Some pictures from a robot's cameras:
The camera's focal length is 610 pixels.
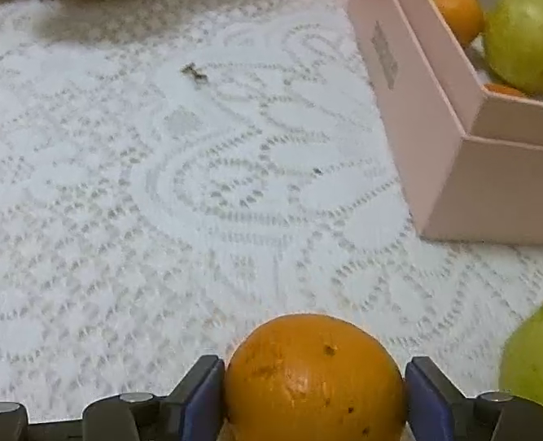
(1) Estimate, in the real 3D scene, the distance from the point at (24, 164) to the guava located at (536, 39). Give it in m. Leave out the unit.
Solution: 0.257
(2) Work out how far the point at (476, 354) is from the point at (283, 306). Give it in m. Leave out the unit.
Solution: 0.067
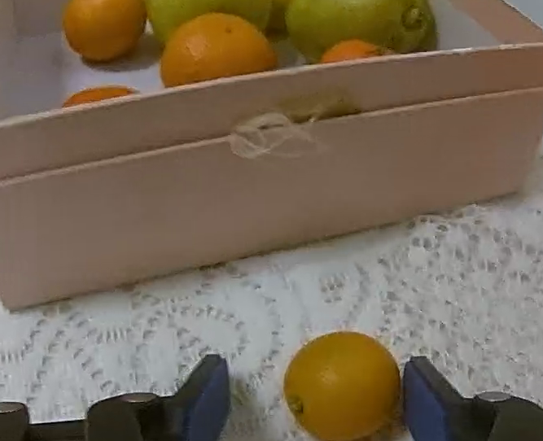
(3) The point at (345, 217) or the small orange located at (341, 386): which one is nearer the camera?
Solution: small orange located at (341, 386)
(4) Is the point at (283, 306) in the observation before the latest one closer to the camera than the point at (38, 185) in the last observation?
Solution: Nope
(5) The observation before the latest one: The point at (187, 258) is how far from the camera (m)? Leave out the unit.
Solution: 0.206
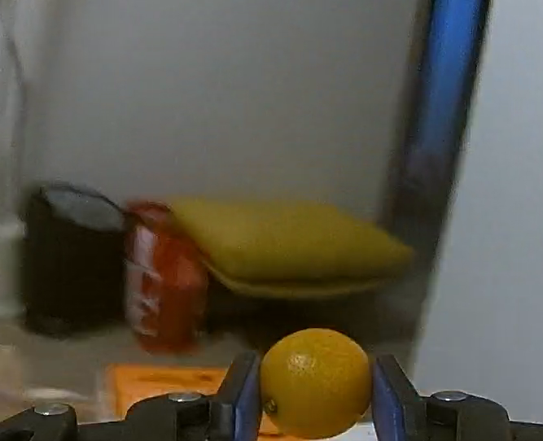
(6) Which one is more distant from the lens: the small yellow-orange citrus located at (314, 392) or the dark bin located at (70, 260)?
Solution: dark bin
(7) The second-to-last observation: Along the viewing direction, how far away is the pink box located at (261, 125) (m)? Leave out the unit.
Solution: 0.161
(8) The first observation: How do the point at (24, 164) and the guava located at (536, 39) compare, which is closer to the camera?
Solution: point at (24, 164)
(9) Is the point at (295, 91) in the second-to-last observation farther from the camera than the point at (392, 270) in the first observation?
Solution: Nope
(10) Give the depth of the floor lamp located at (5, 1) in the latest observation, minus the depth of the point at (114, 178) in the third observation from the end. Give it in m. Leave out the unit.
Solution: 1.214
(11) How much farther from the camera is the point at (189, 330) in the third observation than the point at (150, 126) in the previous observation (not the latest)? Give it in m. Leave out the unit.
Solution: 1.541
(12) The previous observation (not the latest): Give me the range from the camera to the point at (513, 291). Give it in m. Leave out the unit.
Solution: 0.191
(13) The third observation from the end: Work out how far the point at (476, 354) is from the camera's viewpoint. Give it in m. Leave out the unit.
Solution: 0.194
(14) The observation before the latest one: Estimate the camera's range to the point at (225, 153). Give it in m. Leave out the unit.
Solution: 0.167
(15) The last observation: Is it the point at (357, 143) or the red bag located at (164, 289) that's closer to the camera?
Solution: red bag located at (164, 289)
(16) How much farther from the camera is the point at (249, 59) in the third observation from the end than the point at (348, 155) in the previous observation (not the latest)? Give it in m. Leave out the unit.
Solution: 0.120
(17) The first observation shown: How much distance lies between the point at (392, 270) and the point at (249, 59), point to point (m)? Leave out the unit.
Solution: 0.142
